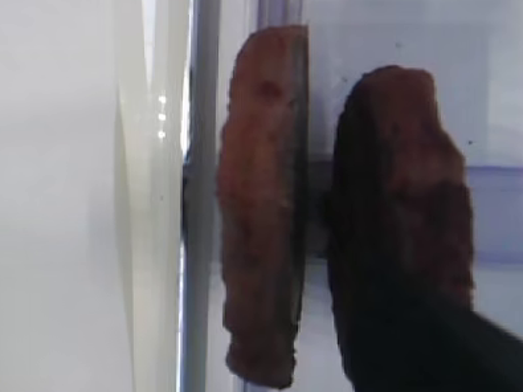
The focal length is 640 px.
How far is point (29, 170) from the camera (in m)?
0.23
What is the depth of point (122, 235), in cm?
22.8
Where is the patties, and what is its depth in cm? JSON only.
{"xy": [265, 239], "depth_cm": 13.4}
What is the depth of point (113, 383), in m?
0.23
